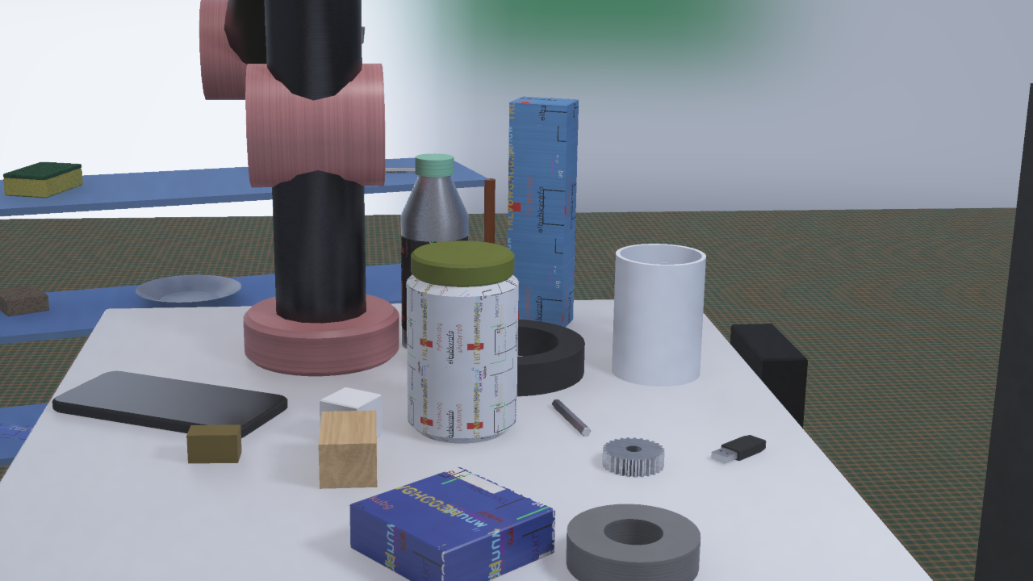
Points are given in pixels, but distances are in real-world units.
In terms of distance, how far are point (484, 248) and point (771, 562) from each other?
0.290 m

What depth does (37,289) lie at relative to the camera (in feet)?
7.063

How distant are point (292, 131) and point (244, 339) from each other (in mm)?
174

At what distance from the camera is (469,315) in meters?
0.875

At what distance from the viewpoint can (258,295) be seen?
2.226 m

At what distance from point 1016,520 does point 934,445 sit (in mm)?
1974

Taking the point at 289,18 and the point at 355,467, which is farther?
the point at 289,18

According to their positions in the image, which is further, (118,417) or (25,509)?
(118,417)

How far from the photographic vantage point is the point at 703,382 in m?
1.026

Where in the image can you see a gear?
(633, 457)

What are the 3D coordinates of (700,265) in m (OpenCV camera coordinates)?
(0.134, -0.019, 1.006)

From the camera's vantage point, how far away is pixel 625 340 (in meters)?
1.020

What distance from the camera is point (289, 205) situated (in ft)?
3.348

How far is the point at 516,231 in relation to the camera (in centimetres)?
113.4

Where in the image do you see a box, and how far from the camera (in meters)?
(543, 205), 1.121 meters

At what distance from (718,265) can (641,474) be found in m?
3.980

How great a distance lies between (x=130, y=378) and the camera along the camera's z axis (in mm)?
993

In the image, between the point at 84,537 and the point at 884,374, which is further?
the point at 884,374

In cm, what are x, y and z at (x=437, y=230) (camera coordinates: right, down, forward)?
(-6.1, -4.6, 105.7)
